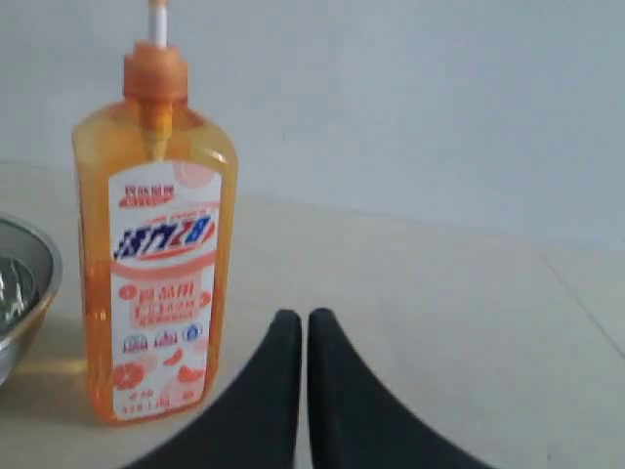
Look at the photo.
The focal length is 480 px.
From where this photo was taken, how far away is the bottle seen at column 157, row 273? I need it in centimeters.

~30 cm

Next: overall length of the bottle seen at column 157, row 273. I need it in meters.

~0.25 m

